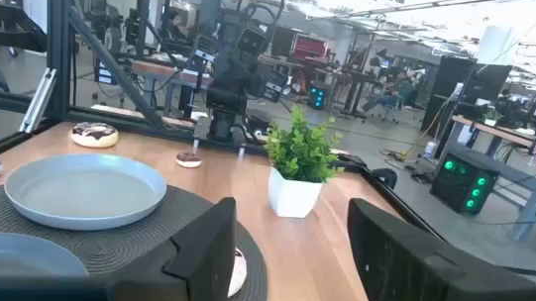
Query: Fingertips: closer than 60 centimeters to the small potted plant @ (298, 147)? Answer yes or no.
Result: Yes.
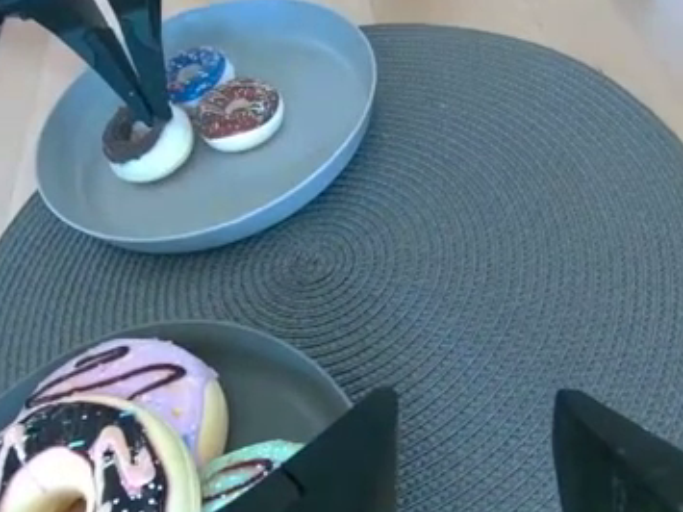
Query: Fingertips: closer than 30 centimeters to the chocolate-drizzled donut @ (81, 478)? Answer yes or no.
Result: Yes.
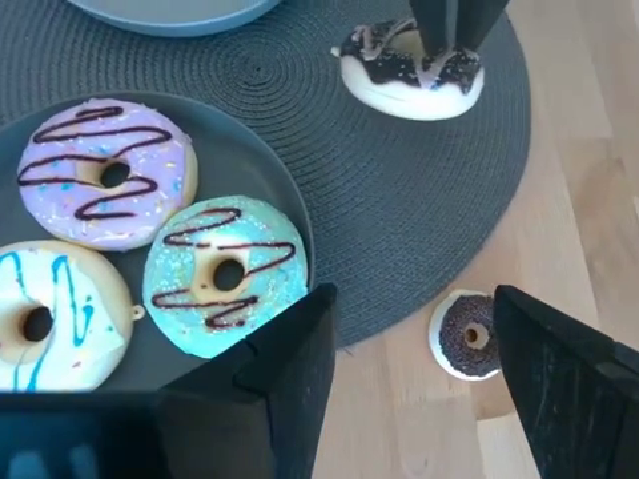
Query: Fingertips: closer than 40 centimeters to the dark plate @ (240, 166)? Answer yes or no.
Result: Yes.
